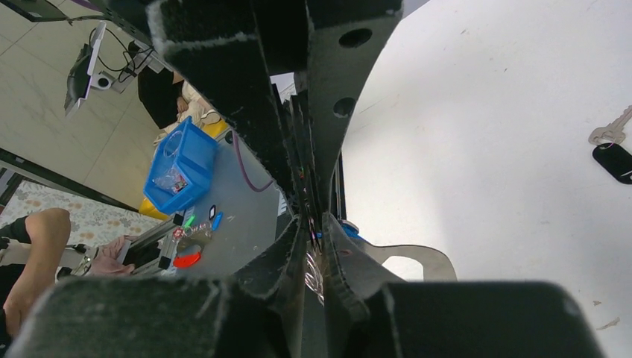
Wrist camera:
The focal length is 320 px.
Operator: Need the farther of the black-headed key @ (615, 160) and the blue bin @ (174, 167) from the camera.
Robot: The blue bin
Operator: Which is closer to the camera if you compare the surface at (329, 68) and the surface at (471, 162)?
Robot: The surface at (329, 68)
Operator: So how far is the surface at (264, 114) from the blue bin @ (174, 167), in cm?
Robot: 78.1 cm
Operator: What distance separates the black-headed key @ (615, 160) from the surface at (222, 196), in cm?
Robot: 71.3 cm
